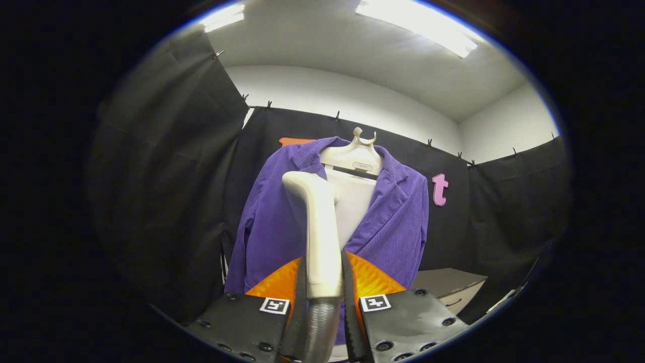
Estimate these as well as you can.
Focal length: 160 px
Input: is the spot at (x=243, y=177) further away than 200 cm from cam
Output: nope
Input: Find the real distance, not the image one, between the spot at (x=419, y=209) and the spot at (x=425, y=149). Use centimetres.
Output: about 111.6 cm
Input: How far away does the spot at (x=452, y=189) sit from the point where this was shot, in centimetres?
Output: about 108.9 cm
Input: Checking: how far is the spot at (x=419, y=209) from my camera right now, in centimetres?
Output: about 35.9 cm
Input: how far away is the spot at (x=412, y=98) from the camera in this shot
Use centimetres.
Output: about 197.8 cm
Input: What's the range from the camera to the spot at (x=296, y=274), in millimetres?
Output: about 97 mm
